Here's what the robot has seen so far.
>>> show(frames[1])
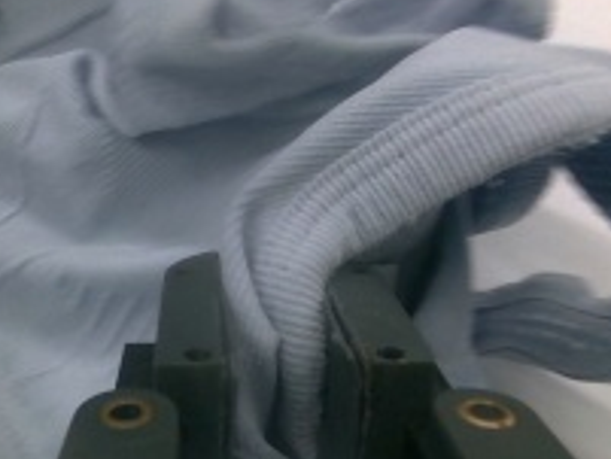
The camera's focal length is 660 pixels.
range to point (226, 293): 9 centimeters
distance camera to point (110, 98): 16 centimeters
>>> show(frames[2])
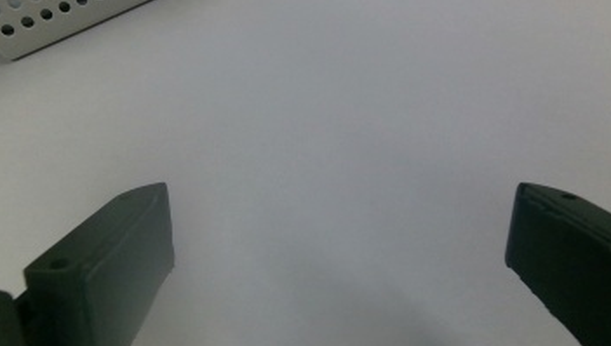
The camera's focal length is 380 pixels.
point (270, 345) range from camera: 14 centimeters
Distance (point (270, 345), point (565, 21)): 27 centimeters
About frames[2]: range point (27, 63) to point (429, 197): 32 centimeters
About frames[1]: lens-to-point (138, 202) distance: 17 centimeters
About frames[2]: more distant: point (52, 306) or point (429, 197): Point (429, 197)
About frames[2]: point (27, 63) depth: 30 centimeters
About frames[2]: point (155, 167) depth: 20 centimeters
